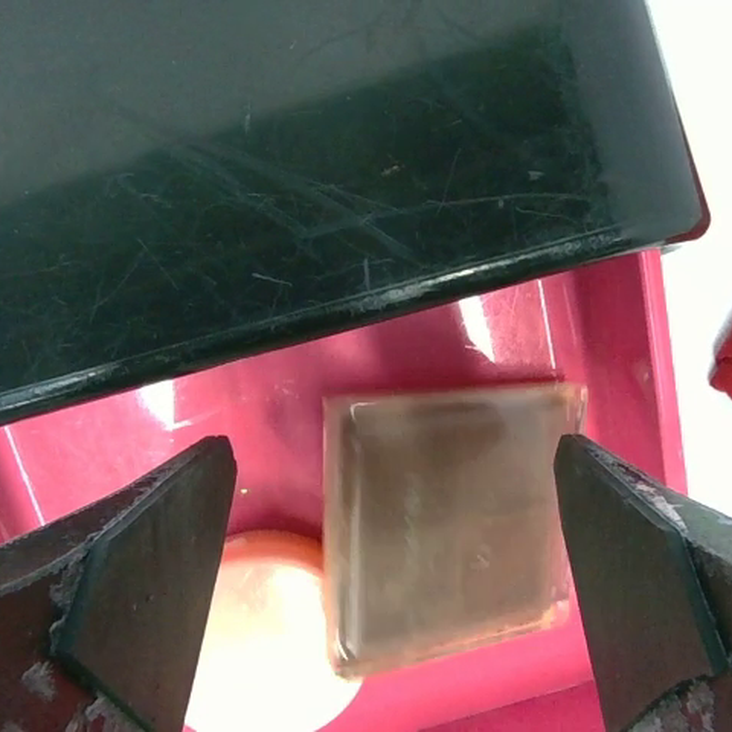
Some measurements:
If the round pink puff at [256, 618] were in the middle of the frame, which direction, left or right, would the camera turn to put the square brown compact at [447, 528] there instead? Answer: Right.
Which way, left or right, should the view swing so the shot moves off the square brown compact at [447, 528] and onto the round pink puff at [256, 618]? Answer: Left.
